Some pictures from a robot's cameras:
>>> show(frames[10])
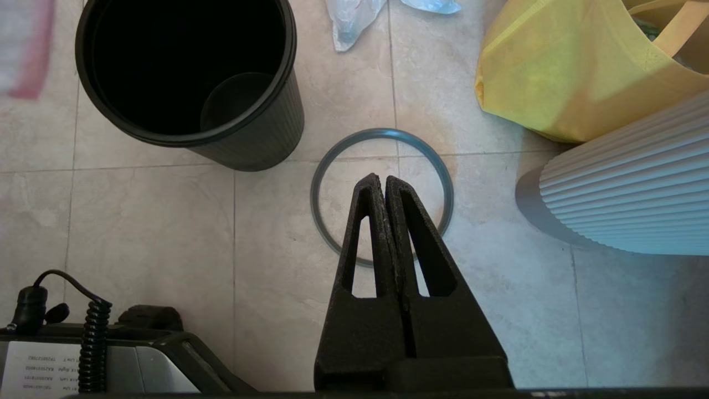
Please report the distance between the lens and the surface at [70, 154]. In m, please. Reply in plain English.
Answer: The camera depth at the surface at [70, 154] is 0.656 meters.
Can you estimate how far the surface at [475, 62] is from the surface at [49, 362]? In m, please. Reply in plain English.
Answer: Going straight from the surface at [49, 362] to the surface at [475, 62] covers 0.760 meters.
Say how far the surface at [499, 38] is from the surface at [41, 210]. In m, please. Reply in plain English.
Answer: The vector from the surface at [499, 38] to the surface at [41, 210] has a length of 0.855 meters.
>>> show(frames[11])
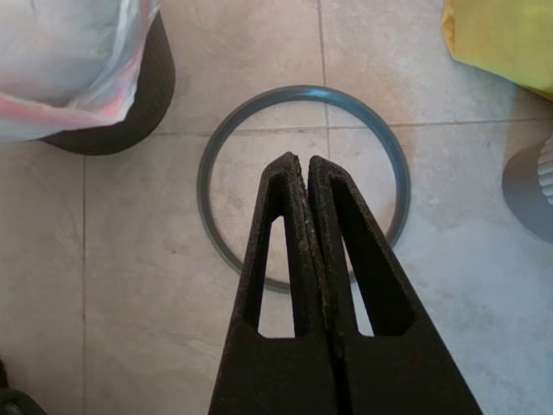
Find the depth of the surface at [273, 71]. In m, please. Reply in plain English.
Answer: The distance from the camera to the surface at [273, 71] comes out to 0.656 meters.
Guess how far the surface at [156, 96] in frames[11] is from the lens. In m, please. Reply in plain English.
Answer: Seen from the camera, the surface at [156, 96] in frames[11] lies at a depth of 0.587 meters.
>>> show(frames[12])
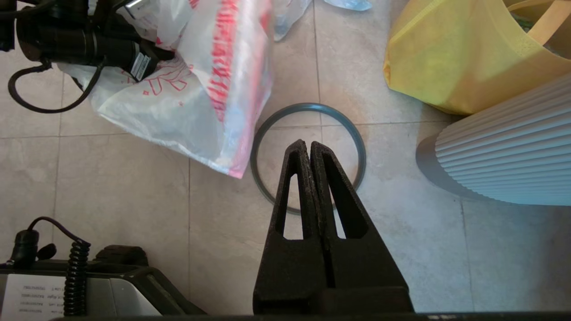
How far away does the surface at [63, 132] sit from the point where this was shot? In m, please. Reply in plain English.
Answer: The photo places the surface at [63, 132] at a depth of 0.654 meters.
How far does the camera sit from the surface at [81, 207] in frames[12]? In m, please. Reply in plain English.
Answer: The surface at [81, 207] in frames[12] has a depth from the camera of 0.634 meters.
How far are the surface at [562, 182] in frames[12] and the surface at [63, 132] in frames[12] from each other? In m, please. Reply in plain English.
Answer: Straight-line distance, the surface at [562, 182] in frames[12] to the surface at [63, 132] in frames[12]: 0.911 meters.
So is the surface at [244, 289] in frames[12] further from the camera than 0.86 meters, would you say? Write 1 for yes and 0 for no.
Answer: 0
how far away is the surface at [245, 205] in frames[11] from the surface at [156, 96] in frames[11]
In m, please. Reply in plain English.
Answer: The actual distance between the surface at [156, 96] in frames[11] and the surface at [245, 205] in frames[11] is close to 0.166 meters.
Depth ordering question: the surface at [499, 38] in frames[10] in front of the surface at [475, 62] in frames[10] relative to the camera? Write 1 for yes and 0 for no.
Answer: 1
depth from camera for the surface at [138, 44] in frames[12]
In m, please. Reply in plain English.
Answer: Along the camera's viewing axis, the surface at [138, 44] in frames[12] is 0.391 meters out.
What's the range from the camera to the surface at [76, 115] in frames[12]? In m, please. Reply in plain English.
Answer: The surface at [76, 115] in frames[12] appears at a camera distance of 0.659 meters.
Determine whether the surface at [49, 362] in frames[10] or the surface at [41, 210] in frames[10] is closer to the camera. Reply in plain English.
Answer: Measured from the camera, the closer of the surface at [49, 362] in frames[10] and the surface at [41, 210] in frames[10] is the surface at [49, 362] in frames[10].
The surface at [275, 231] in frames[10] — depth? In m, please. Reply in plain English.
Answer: The surface at [275, 231] in frames[10] appears at a camera distance of 0.639 meters.
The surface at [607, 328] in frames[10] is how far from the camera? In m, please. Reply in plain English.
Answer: Looking through the camera, the surface at [607, 328] in frames[10] is about 0.614 meters away.
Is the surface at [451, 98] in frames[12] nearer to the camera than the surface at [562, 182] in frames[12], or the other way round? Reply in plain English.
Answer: Looking at the surface at [562, 182] in frames[12] and the surface at [451, 98] in frames[12], what sits nearer the lens is the surface at [562, 182] in frames[12].
